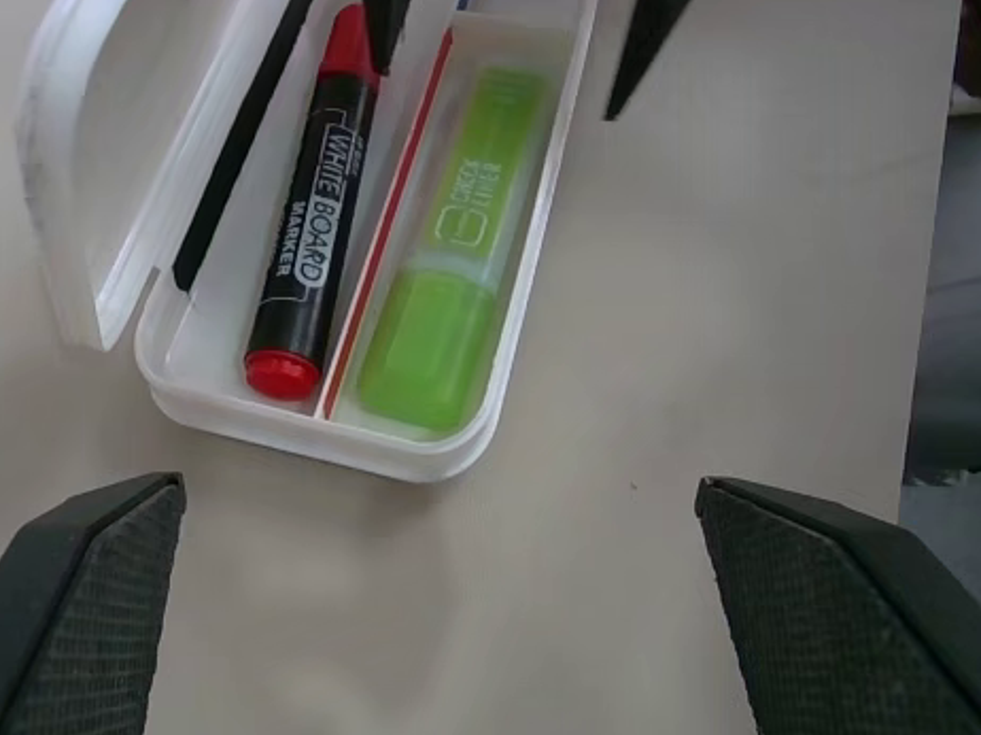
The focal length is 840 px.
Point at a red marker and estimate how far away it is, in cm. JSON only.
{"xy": [289, 340], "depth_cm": 18.4}
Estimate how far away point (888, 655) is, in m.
0.067
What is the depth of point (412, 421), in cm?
19.1
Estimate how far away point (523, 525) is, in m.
0.186
